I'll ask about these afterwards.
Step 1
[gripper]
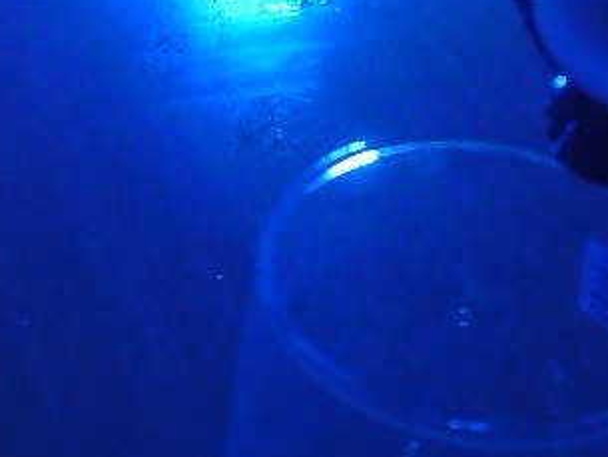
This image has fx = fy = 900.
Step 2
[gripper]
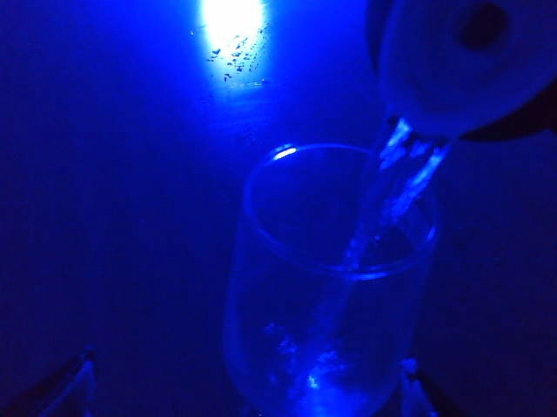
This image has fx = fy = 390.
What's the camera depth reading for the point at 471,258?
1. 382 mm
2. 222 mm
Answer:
1
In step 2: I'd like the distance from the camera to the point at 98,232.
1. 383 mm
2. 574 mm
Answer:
1
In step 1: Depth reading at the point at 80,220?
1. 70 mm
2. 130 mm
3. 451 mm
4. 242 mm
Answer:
3
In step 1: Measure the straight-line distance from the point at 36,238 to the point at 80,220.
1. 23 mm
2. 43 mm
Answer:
1
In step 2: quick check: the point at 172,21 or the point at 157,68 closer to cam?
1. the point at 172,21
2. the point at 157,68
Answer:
2
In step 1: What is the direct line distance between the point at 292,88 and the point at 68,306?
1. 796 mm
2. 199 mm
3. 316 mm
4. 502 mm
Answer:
2
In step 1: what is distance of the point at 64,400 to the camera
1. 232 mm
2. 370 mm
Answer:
2
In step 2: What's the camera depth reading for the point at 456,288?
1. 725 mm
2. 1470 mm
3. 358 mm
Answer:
3
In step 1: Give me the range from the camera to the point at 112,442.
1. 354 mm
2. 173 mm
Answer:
1
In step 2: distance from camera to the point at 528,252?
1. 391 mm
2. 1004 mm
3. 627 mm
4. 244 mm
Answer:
1
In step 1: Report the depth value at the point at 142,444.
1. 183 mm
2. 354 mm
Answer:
2
